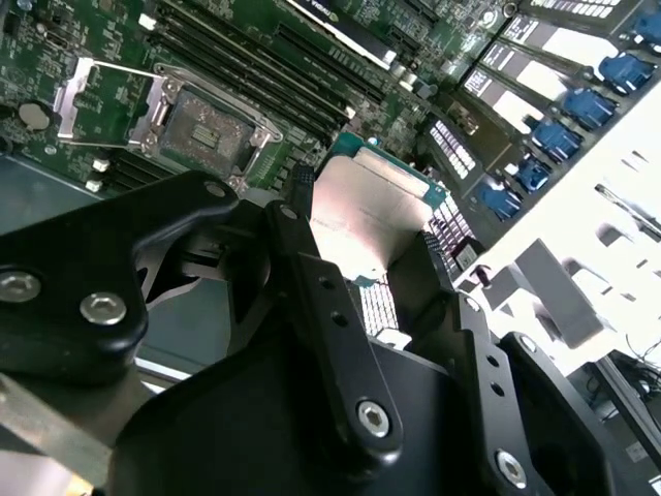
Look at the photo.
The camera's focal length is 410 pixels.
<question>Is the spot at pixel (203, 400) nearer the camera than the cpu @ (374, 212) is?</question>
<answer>Yes.</answer>
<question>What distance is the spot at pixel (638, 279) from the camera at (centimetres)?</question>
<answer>45.5 cm.</answer>
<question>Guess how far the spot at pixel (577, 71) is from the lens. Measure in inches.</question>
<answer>7.9 in.</answer>
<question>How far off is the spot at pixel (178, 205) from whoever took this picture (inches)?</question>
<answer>3.7 in.</answer>
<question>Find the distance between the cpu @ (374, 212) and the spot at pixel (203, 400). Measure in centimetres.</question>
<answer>9.8 cm.</answer>
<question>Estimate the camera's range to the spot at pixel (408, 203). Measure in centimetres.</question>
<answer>14.3 cm.</answer>
